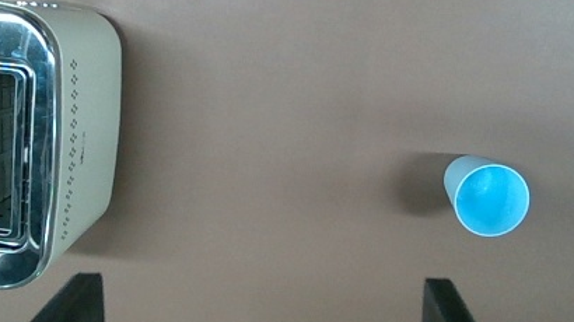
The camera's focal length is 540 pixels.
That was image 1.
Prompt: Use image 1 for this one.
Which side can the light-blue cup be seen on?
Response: right

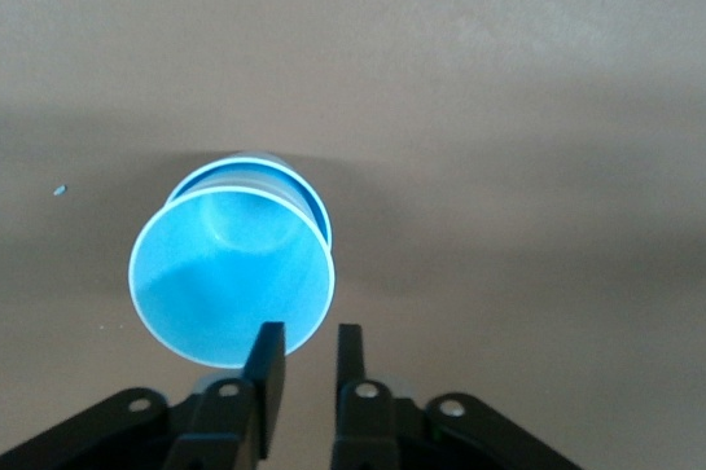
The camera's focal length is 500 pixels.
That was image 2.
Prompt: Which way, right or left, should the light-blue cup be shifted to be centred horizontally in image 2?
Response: right

